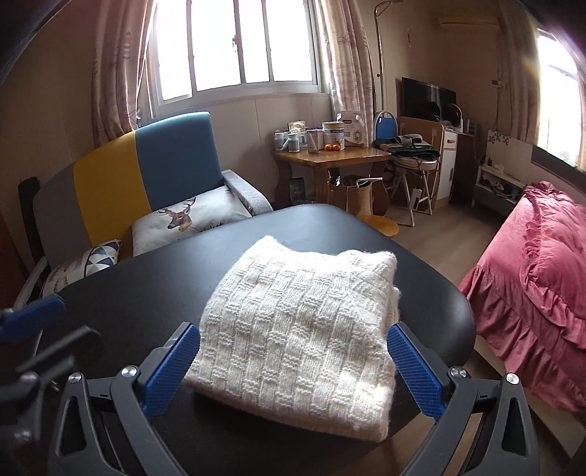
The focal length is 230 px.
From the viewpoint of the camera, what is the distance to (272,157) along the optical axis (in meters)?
1.339

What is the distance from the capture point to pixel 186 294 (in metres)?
0.379

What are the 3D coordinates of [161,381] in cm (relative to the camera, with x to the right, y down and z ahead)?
(-5.2, 5.0, 6.9)

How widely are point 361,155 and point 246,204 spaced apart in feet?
2.329

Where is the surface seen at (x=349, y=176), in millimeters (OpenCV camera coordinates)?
(322, -445, 1173)

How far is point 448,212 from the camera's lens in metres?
1.654

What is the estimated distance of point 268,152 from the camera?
1.311 metres

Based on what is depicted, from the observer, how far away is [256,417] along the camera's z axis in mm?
209

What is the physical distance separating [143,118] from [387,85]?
1.818m

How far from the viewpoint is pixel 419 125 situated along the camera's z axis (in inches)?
55.86

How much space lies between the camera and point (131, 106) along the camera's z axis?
74.4 centimetres

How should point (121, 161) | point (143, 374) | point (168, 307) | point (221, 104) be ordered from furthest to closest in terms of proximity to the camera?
1. point (221, 104)
2. point (121, 161)
3. point (168, 307)
4. point (143, 374)

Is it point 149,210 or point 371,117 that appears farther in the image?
point 371,117

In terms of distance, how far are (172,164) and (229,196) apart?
0.335 m

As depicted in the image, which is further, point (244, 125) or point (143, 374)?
point (244, 125)

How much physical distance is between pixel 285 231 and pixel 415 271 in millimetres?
296

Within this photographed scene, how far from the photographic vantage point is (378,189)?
3.978 feet

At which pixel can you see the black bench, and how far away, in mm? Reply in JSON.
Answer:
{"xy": [147, 293], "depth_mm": 385}
